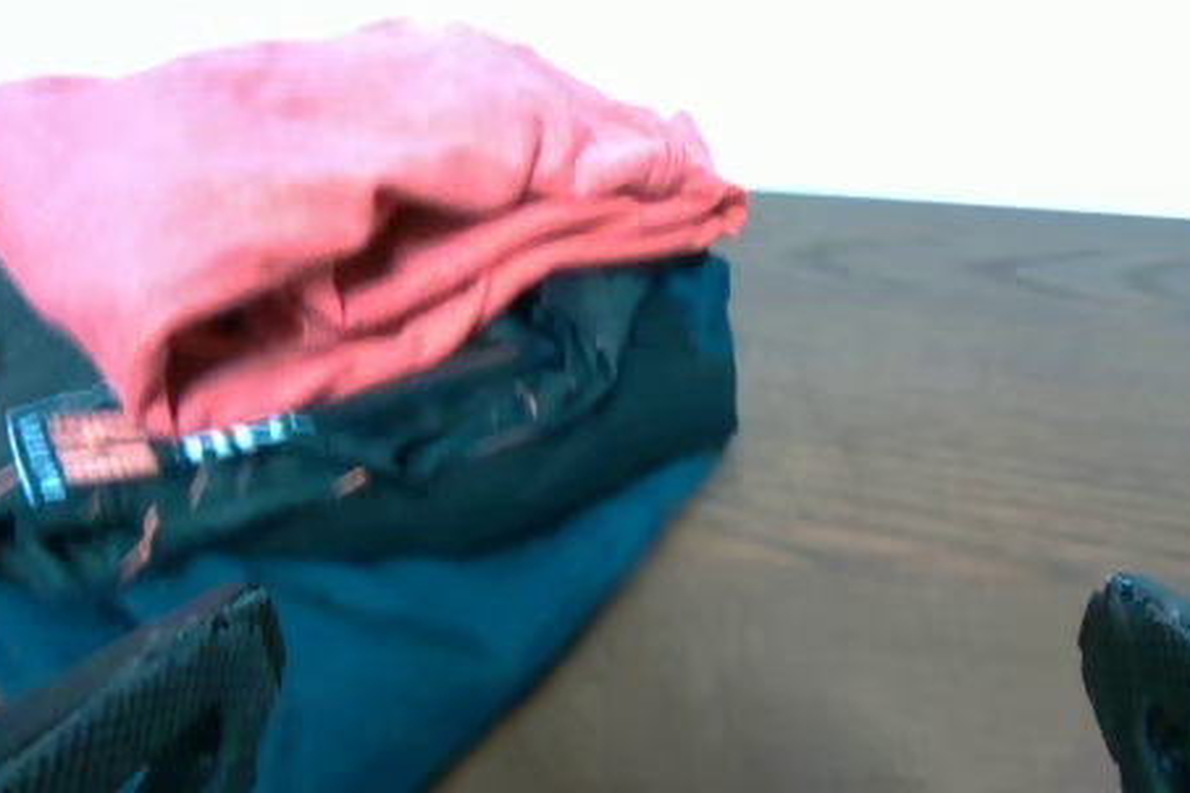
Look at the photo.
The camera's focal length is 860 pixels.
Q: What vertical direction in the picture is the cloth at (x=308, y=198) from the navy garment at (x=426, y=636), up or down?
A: up
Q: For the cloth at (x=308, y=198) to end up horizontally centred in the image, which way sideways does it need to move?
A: right
